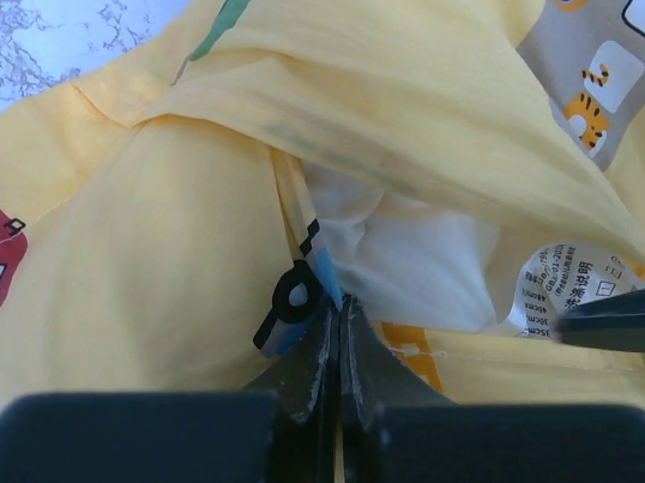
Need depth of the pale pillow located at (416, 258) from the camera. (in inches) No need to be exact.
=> About 5 inches
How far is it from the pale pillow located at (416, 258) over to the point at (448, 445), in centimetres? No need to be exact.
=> About 11 centimetres
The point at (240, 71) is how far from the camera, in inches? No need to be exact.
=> About 5 inches
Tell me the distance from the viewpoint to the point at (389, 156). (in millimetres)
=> About 123 millimetres
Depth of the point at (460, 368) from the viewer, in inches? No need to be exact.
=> About 6 inches
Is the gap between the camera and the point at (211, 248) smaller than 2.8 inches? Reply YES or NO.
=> NO
